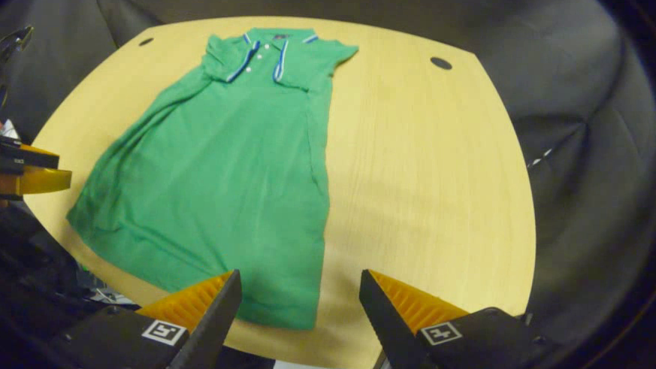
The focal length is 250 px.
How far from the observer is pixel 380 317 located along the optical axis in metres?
0.11

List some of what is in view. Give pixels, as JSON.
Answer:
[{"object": "wall", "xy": [570, 90]}]

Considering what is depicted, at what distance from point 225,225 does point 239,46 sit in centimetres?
43.6

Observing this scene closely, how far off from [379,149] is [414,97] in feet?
0.51

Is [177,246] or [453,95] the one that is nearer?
[177,246]

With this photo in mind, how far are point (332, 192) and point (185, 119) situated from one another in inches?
9.64

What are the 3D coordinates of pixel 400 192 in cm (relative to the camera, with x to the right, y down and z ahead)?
(8.7, 1.1, 27.9)

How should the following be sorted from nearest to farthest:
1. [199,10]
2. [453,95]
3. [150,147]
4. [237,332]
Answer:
1. [237,332]
2. [150,147]
3. [453,95]
4. [199,10]

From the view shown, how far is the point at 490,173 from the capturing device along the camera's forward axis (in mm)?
304

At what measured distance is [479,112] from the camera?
37.2cm

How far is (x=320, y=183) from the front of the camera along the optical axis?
271mm

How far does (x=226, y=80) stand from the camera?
0.34m

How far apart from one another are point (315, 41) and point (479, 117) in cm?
37.9

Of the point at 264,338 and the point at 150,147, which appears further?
the point at 150,147

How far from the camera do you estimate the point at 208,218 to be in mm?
236

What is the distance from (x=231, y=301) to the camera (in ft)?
0.39

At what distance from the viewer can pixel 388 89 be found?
0.37 m

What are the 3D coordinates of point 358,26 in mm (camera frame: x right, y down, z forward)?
(95, -471, 509)
